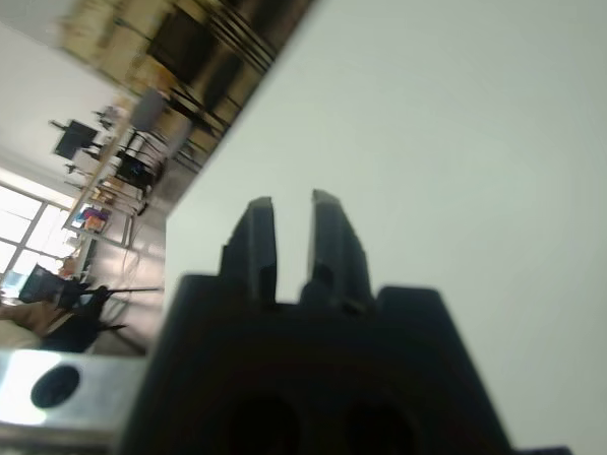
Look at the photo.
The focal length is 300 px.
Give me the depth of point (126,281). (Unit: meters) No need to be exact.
3.1 m.

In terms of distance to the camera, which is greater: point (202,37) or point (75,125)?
Point (75,125).

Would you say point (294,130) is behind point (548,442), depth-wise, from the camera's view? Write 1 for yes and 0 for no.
1

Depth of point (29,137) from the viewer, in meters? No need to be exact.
3.4 m.

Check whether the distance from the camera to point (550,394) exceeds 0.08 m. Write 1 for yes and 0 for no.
1

